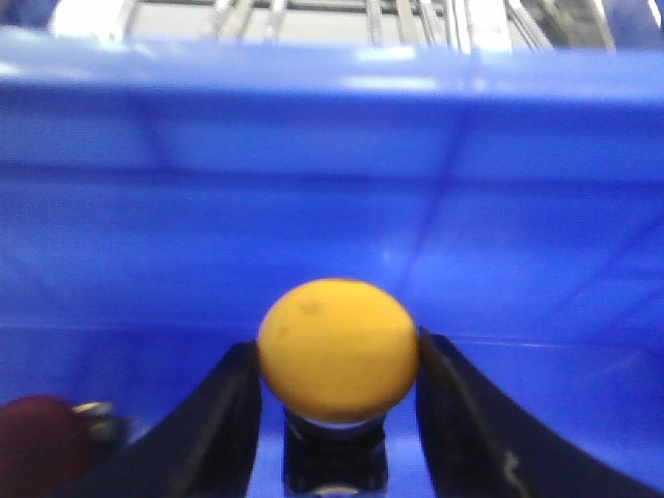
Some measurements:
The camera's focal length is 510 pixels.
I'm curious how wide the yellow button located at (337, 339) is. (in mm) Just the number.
34
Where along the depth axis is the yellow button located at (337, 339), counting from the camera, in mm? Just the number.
105
